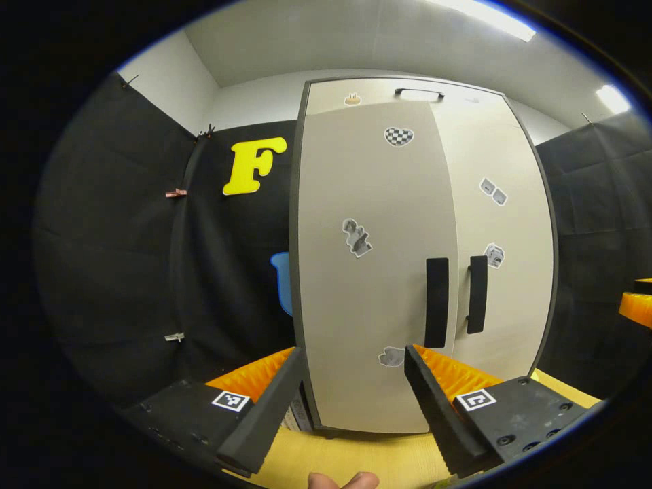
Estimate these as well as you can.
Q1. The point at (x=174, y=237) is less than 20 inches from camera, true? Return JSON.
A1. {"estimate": false}

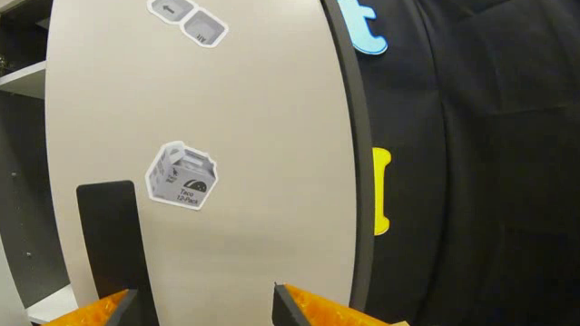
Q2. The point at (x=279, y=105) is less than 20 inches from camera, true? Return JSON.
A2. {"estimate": true}

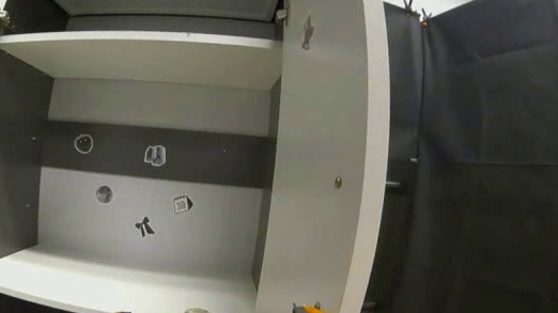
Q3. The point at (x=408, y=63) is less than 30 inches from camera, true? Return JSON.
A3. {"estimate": false}

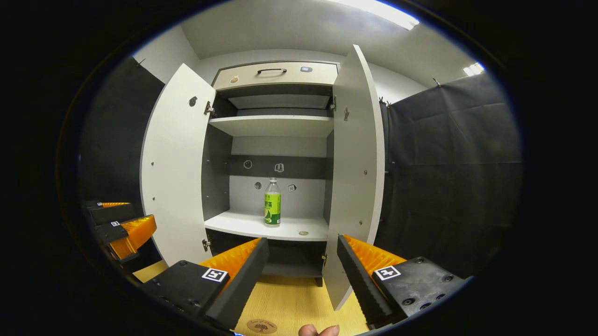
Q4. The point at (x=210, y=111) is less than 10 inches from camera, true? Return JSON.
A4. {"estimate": false}

